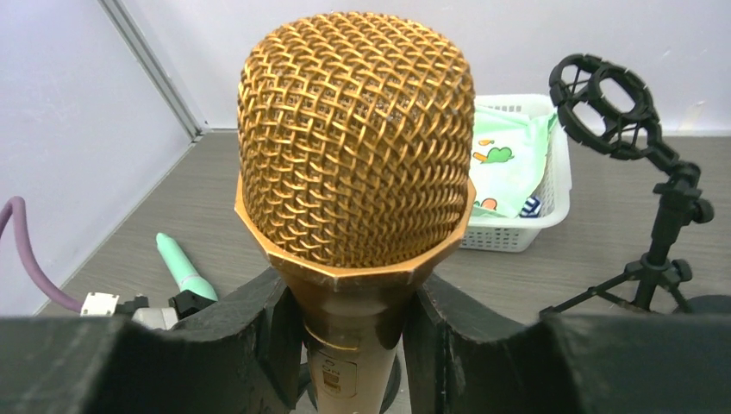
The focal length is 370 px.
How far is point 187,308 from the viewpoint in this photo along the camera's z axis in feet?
0.997

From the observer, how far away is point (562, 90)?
29.0 centimetres

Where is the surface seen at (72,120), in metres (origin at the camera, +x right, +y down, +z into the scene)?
(-0.577, -0.183, 0.739)

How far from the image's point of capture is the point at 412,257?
0.257 ft

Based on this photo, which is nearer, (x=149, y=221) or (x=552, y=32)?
(x=552, y=32)

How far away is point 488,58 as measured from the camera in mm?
626

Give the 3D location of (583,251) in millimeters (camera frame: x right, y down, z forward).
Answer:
(290, 52, 483)

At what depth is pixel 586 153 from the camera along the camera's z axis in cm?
59.7

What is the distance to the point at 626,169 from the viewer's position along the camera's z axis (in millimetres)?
558

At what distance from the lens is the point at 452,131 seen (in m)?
0.069

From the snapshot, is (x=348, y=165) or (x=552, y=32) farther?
(x=552, y=32)

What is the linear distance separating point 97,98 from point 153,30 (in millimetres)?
190

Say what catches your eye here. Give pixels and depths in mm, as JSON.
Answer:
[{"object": "spindly tripod stand", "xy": [664, 224], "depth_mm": 317}, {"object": "gold microphone", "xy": [355, 139], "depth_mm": 63}]

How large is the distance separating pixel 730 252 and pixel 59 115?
108.7 cm

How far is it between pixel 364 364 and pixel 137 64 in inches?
38.43

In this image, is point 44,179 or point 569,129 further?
point 44,179

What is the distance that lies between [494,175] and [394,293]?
1.543ft

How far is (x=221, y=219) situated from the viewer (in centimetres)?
69.5
